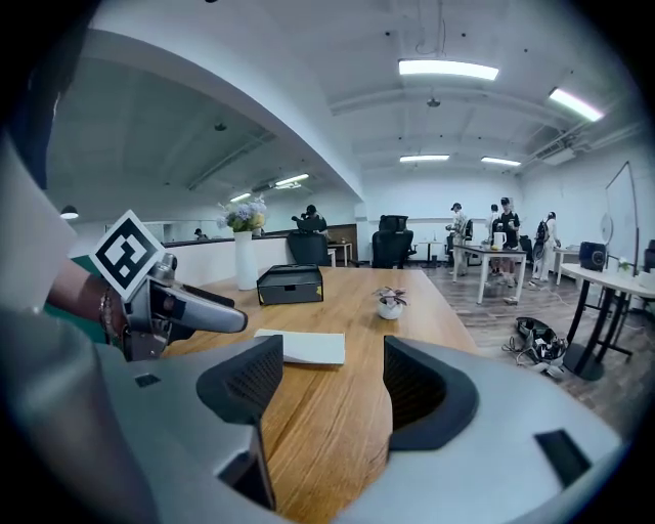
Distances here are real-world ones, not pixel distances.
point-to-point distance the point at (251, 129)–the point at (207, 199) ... 4.05 m
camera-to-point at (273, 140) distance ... 2.94 m
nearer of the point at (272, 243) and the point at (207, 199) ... the point at (272, 243)
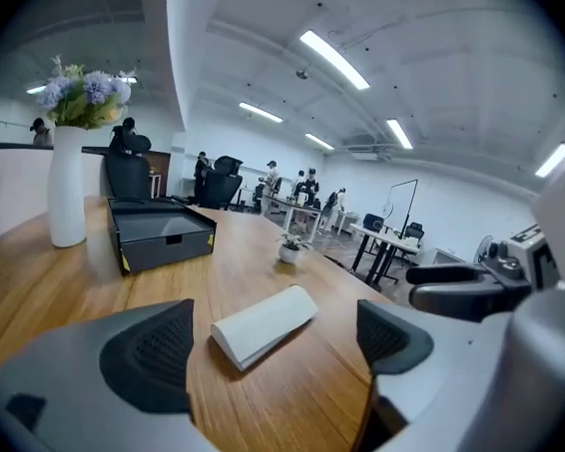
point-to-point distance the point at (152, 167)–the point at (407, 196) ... 7.44 m
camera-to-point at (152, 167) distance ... 3.29 m
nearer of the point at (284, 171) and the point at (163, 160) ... the point at (163, 160)
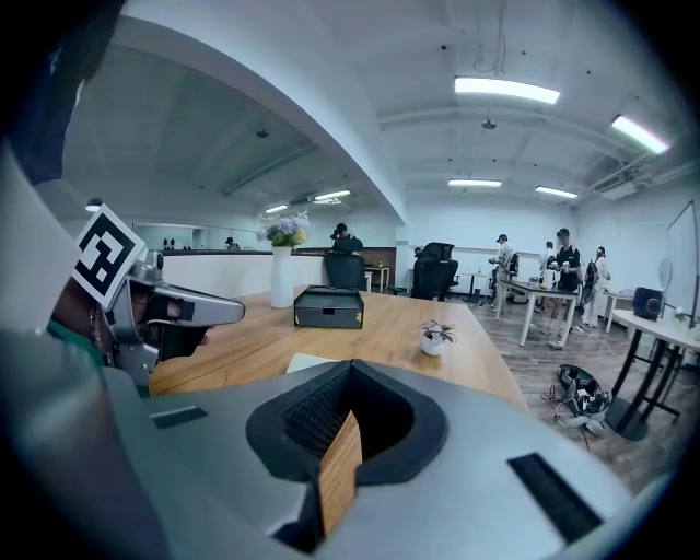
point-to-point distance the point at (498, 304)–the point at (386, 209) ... 3.11 m
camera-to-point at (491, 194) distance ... 3.59 m
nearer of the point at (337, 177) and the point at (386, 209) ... the point at (386, 209)
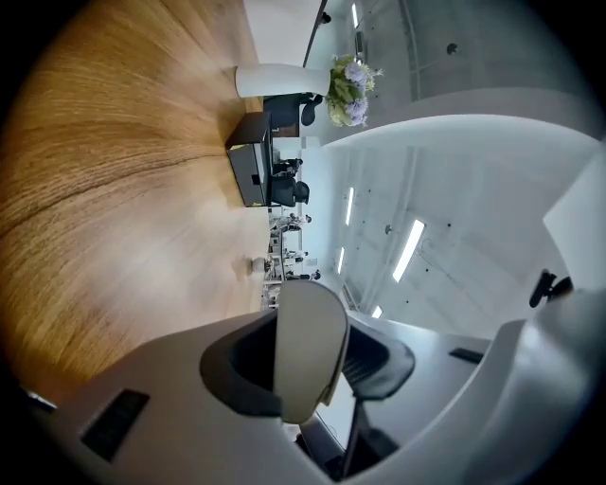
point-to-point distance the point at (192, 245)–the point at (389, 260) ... 4.29 m
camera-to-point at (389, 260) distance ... 3.60 m
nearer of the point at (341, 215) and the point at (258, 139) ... the point at (258, 139)
